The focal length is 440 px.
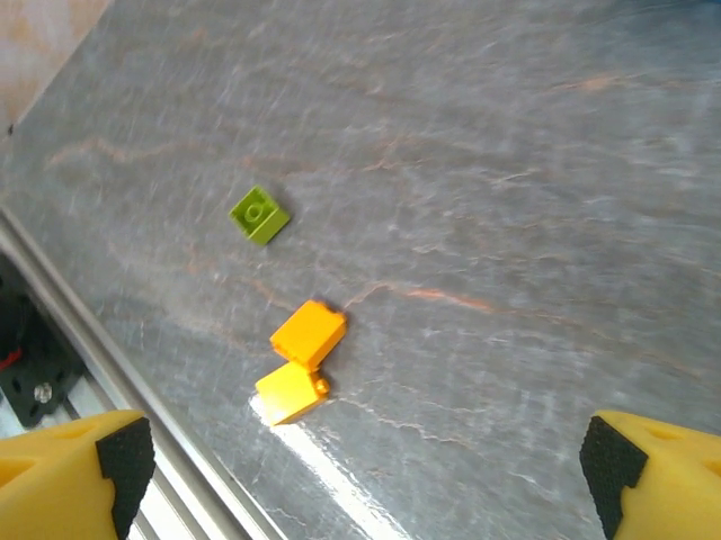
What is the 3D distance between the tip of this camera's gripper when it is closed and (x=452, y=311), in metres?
0.196

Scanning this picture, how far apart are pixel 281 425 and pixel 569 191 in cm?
24.4

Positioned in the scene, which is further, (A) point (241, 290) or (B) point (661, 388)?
(A) point (241, 290)

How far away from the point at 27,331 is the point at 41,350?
2.7cm

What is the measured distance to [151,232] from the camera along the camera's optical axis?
39.3 cm

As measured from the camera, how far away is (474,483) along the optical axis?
249 millimetres

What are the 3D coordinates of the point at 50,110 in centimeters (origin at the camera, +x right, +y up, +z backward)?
(-36.4, 18.0, -50.4)

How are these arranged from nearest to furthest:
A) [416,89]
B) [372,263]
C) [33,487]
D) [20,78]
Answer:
[33,487]
[372,263]
[416,89]
[20,78]

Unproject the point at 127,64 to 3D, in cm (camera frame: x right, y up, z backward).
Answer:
(-26.0, 22.1, -47.8)

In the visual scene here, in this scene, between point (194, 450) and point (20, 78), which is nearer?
point (194, 450)

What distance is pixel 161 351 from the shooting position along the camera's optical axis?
0.351 metres

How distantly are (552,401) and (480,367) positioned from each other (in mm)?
43

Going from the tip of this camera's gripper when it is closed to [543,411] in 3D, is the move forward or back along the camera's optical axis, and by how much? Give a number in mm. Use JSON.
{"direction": "forward", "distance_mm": 154}

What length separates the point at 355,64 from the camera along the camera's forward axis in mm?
366

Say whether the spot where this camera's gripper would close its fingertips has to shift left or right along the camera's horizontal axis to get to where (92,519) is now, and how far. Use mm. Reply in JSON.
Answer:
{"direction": "left", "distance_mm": 47}

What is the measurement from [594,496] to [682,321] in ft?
0.636

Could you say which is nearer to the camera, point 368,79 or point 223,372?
point 223,372

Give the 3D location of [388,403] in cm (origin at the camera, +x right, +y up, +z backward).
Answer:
(1.5, -8.7, -27.8)

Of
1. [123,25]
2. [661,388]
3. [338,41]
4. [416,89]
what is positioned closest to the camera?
[661,388]

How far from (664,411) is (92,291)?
1.446 ft

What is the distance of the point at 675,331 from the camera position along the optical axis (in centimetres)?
23.6

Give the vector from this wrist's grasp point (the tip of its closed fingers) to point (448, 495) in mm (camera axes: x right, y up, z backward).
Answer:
(48, -97, -158)

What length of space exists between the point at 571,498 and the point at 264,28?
448 mm

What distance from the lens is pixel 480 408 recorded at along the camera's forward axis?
25.9 centimetres

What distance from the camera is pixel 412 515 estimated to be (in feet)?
0.837

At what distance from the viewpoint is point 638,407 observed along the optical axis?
23.3 cm

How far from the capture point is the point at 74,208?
17.27 inches
